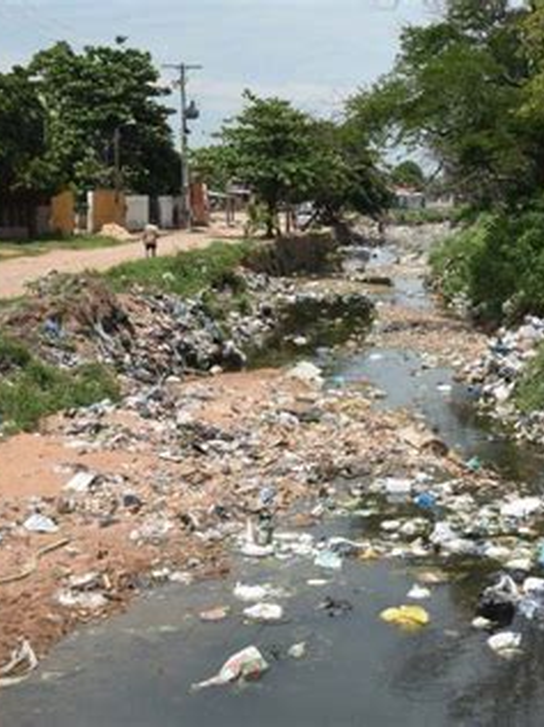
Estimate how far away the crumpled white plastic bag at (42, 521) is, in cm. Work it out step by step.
Endpoints: (22, 524), (58, 526)
Real span ≈ 27.3 cm
Span in the image = √((58 − 22)² + (526 − 524)²) = 36 px
Focal length ≈ 1130 px
Distance = focal length × real span ÷ span in the image = 1130 × 27.3 ÷ 36 = 856.9 cm
